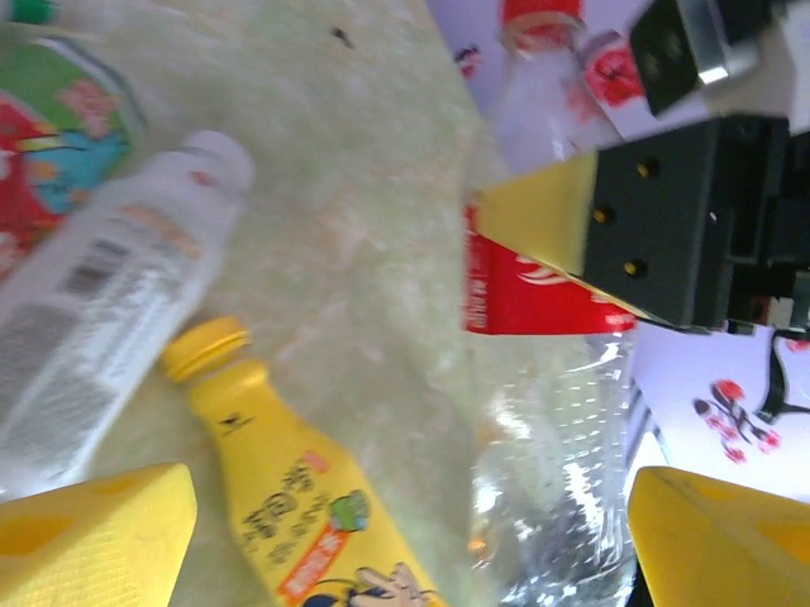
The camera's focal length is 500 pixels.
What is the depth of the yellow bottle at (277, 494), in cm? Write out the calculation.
Physical size ≈ 6.3 cm
Opposite edges: (230, 525), (346, 450)
Size in pixels = sqrt((346 - 230)^2 + (525 - 450)^2) = 138 px
Depth = focal length * physical size / size in pixels = 500 * 6.3 / 138 = 22.8 cm
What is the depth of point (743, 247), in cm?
14.0
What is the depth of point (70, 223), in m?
0.204
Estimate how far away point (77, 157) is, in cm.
21.0
